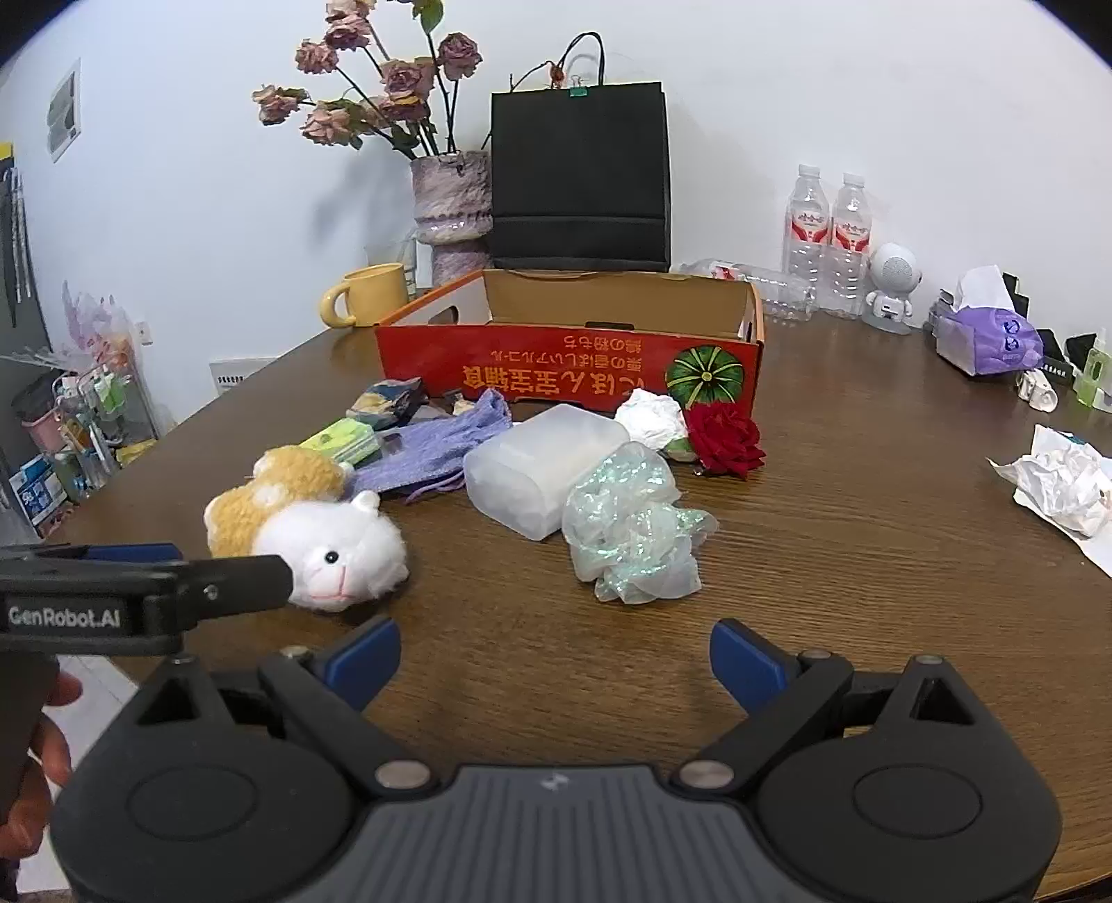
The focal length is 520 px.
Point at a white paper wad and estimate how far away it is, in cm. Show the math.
Location: (653, 416)
Endpoints: (620, 406), (687, 433)
Span in the image = √((687 - 620)² + (433 - 406)²) = 72 px
Actual span ≈ 5.0 cm
Depth = focal length · actual span / span in the image = 520 · 5.0 / 72 = 36.1 cm
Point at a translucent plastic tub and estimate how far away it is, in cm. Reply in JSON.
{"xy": [535, 465], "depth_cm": 27.5}
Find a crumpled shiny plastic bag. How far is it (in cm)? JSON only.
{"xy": [632, 535], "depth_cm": 22.7}
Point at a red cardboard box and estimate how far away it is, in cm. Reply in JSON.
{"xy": [556, 362], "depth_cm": 39.3}
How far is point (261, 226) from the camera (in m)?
0.904
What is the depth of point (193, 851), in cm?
3.5
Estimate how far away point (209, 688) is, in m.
0.068
